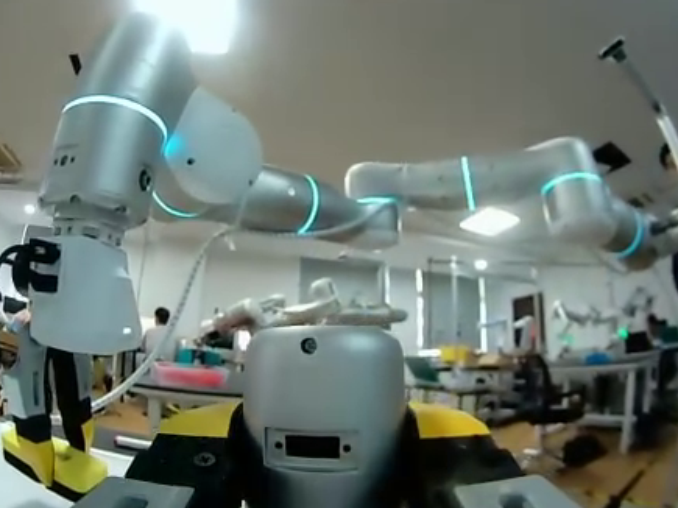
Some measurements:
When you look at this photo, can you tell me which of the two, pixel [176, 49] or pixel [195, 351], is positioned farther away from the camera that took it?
pixel [195, 351]
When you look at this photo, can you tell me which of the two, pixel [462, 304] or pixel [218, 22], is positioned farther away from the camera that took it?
pixel [462, 304]
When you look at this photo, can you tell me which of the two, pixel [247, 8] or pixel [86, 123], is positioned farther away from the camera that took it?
pixel [247, 8]
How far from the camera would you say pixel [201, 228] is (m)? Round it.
4.5 meters
